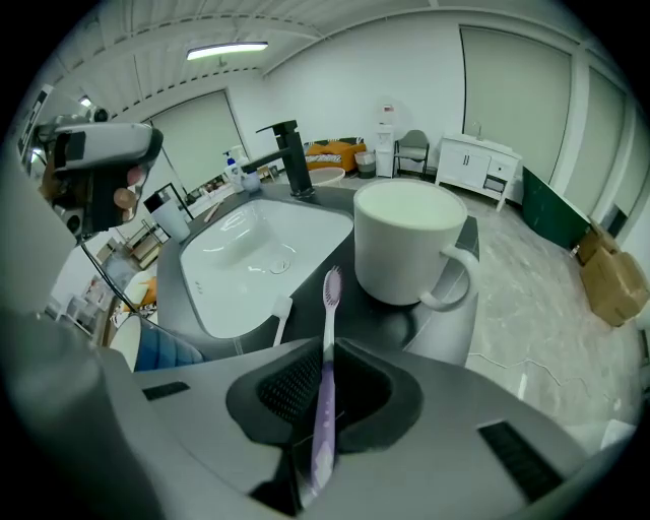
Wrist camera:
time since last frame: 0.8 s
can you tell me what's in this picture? a fisheye view of a gripper by a dark counter with a white sink, a black faucet, a white mug and a purple and white toothbrush, with a bright room behind.
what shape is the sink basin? a rectangle with rounded corners
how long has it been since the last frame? it's been 0.8 s since the last frame.
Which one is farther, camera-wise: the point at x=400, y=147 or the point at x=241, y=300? the point at x=400, y=147
